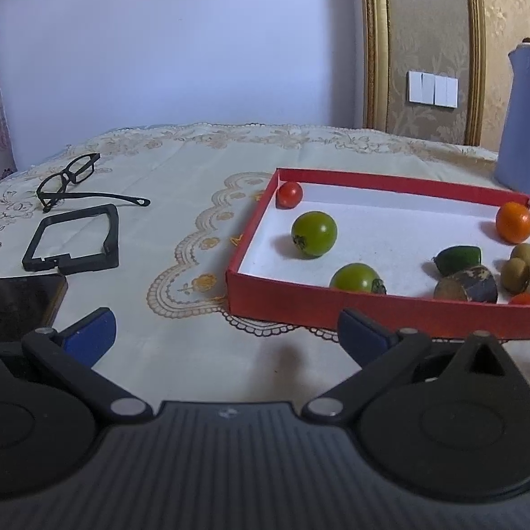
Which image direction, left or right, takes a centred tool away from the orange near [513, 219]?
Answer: Left
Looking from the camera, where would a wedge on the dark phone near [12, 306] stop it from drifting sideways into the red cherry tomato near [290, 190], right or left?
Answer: Right
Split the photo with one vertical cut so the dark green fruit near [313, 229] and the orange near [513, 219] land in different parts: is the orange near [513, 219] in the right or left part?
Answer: Right
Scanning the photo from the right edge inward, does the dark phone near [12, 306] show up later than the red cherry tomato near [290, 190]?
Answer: Yes
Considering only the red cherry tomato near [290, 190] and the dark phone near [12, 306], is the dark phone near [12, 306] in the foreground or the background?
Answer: The foreground
